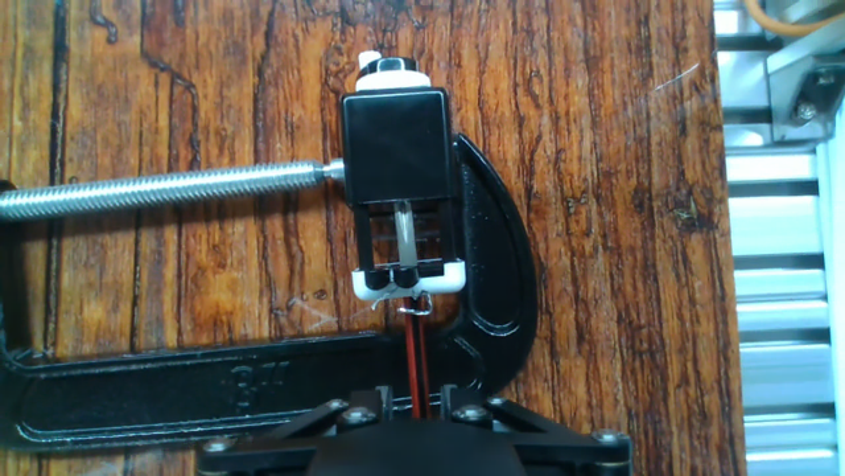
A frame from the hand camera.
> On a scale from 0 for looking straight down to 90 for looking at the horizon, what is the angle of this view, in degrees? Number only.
2
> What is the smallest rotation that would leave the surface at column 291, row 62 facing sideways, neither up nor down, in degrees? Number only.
90
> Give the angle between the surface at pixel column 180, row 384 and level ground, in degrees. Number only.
1
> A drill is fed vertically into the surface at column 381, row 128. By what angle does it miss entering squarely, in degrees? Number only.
2
